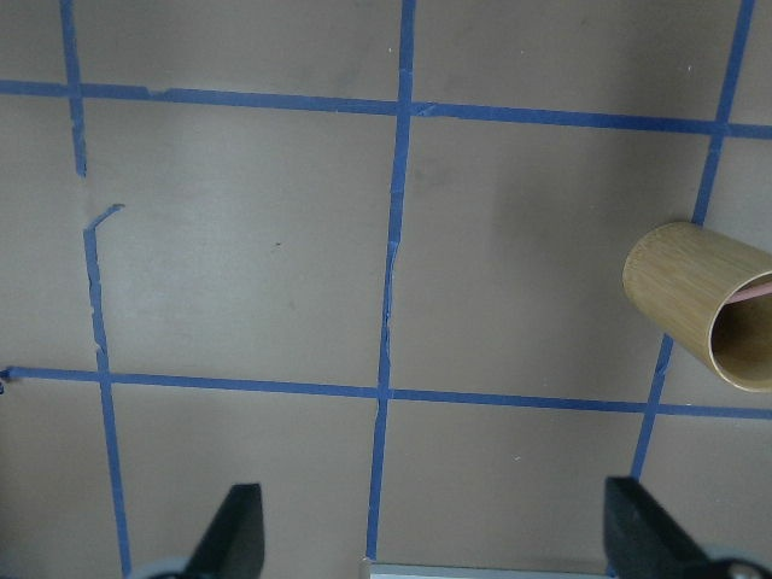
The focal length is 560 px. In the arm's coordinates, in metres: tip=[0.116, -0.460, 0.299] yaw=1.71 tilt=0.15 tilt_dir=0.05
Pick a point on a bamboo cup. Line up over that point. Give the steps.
Bamboo cup: at (700, 302)
Where the gripper would land: (408, 263)
Gap right in the image ~ 0.177 m
Gap up in the image ~ -0.004 m
Image right, in the arm's axes = (cos(yaw), sin(yaw)) = (cos(1.71), sin(1.71)) = (-0.139, 0.990)
Image up, in the arm's axes = (-sin(yaw), cos(yaw)) = (-0.990, -0.139)
Move = gap right * image right + gap up * image up = 0.177 * (-0.139, 0.990) + (-0.004) * (-0.990, -0.139) = (-0.021, 0.176) m
Target = tip + move = (0.116, -0.460) + (-0.021, 0.176) = (0.095, -0.284) m
Distance to move = sqrt((-0.021)**2 + 0.176**2) = 0.177 m
Lined up before the move (within 0.02 m)? 0.177 >= 0.02, so no
